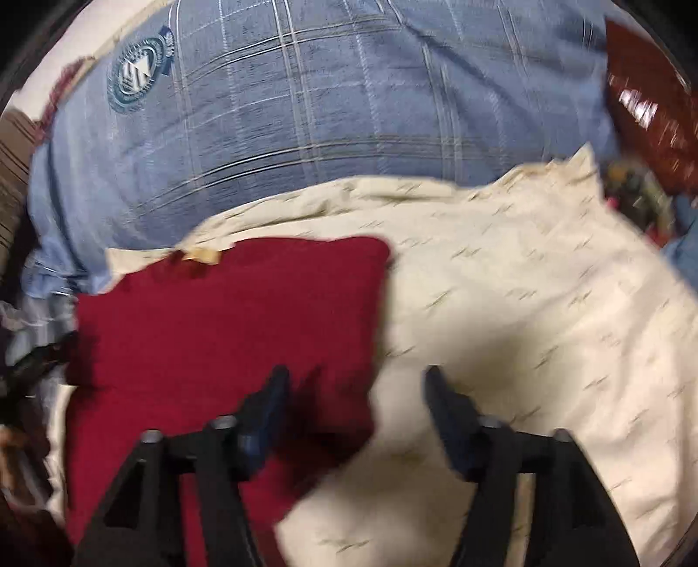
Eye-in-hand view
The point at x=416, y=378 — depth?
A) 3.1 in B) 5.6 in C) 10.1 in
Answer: B)
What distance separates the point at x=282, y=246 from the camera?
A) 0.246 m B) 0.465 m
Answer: A)
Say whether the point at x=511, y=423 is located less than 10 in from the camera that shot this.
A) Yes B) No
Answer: A)
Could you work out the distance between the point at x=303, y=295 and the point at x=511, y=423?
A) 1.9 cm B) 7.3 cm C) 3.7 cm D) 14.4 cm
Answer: D)
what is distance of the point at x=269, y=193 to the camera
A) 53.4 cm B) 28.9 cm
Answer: B)
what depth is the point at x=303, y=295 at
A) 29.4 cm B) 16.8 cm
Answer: B)
